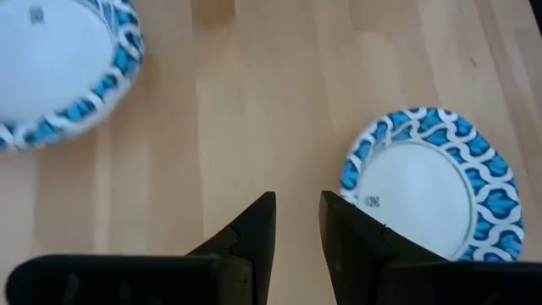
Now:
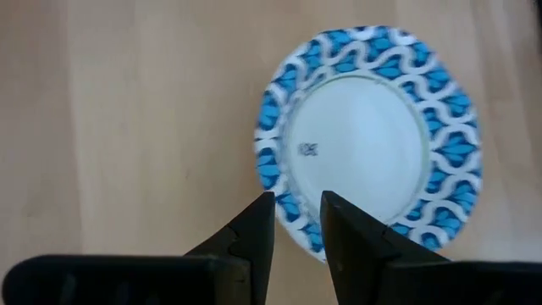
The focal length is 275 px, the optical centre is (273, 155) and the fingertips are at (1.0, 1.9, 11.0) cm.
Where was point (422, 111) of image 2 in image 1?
[465, 170]
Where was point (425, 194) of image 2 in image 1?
[474, 241]
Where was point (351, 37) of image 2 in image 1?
[408, 117]
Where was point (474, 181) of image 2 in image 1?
[519, 232]
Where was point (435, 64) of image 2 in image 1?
[476, 135]
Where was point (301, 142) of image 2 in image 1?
[367, 196]
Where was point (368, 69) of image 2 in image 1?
[420, 137]
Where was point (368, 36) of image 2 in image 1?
[422, 116]
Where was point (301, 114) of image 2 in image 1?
[367, 174]
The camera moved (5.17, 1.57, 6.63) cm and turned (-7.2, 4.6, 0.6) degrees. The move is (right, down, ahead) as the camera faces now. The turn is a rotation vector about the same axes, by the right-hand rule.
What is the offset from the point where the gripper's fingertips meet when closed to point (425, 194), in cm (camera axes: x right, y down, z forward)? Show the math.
In image 1: (474, 241)
Lens distortion: small, but there's too little parallax to triangulate reliably
Estimated depth ≈ 23.1 cm
Right of the camera = (x - centre x) · depth / focal length = (425 - 273) · 23.1 / 275 = 12.8 cm
Down from the camera = (y - centre y) · depth / focal length = (194 - 155) · 23.1 / 275 = 3.3 cm
Offset = (right, down, depth) - fingertips = (12.8, 3.3, 23.1) - (1.0, 1.9, 11.0) = (11.8, 1.4, 12.1) cm
Between the fingers? no
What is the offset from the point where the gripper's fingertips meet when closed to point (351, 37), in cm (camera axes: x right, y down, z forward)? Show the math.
In image 1: (408, 117)
Lens distortion: small
Without the rotation = (408, 117) rotated by (7.2, -4.6, -0.6) degrees = (384, 82)
Disparity in y = 82 - 37 = 45 px
Pixels from centre = 82 - 155 = -73 px
Depth = (focal length · move down - pixels from centre · move ahead) / disparity = (275 · 1.57 - (-73) · 6.63) / 45 = (431.75 - (-483.99)) / 45 = 915.74 / 45 = 20.3 cm
Right of the camera = (x - centre x) · depth / focal length = (351 - 273) · 20.3 / 275 = 5.8 cm
Down from the camera = (y - centre y) · depth / focal length = (37 - 155) · 20.3 / 275 = -8.7 cm
Offset = (right, down, depth) - fingertips = (5.8, -8.7, 20.3) - (1.0, 1.9, 11.0) = (4.8, -10.6, 9.3) cm
Between the fingers? no
